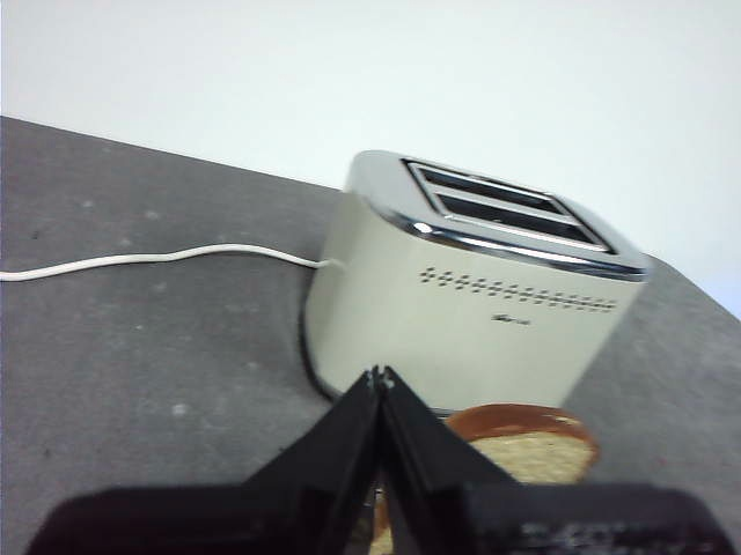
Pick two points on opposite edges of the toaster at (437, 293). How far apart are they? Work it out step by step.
Physical size ~ 24.1 cm
Endpoints: (325, 264), (607, 337)
Size in the image = sqrt((607 - 325)**2 + (337 - 264)**2) = 291 px
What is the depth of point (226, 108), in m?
0.735
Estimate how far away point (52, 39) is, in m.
0.649
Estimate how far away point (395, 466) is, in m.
0.099
